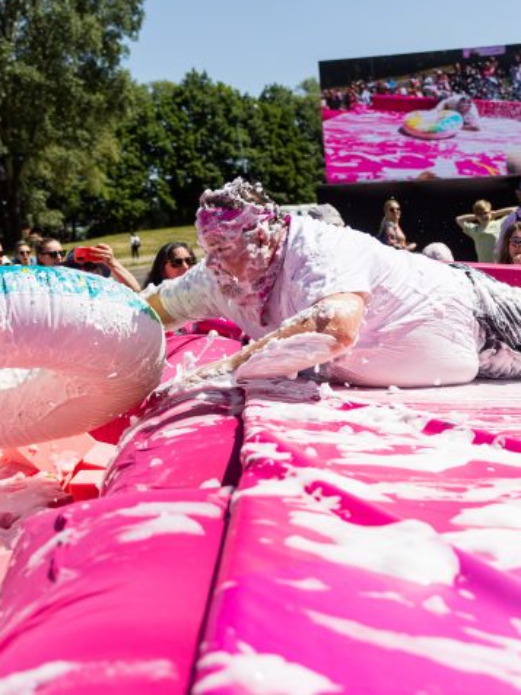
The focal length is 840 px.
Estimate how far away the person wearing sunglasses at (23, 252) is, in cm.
697.7
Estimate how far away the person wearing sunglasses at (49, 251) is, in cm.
513.1
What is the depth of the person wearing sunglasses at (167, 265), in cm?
403.9
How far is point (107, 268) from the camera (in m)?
3.676
